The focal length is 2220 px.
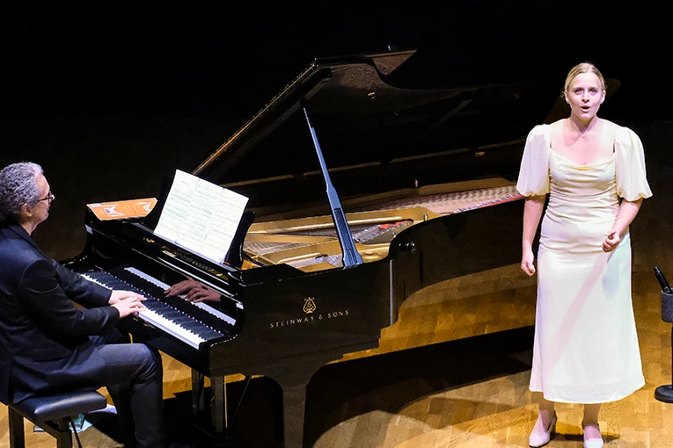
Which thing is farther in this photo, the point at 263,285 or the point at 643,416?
the point at 643,416

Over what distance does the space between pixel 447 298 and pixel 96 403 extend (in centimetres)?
542

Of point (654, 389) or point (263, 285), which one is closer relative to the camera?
point (263, 285)

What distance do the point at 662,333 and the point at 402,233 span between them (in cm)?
328

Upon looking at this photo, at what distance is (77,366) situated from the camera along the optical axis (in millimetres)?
8258

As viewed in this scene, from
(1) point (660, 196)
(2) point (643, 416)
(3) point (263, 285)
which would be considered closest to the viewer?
(3) point (263, 285)

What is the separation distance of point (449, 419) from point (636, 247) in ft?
16.8

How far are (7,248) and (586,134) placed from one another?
2.33 metres

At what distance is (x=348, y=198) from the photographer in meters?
11.6

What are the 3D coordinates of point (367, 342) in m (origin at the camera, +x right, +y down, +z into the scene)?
(0.12, 0.46, 8.57)

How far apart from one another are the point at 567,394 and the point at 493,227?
4.52 feet

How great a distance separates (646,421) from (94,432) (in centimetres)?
247

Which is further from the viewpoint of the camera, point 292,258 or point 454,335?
point 454,335

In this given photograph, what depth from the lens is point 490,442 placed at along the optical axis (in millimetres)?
9593

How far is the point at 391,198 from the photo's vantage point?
11.7 metres

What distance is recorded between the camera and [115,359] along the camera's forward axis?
8414 mm

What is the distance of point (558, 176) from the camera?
8795mm

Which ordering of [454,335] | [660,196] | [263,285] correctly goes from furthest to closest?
[660,196], [454,335], [263,285]

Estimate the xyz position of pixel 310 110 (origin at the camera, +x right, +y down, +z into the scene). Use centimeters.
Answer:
(-12, -50, 973)

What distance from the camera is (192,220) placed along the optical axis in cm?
885

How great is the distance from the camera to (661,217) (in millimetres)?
16117

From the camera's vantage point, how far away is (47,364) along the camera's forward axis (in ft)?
26.9

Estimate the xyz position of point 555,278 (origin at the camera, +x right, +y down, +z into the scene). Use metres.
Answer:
(0.89, 0.22, 9.03)
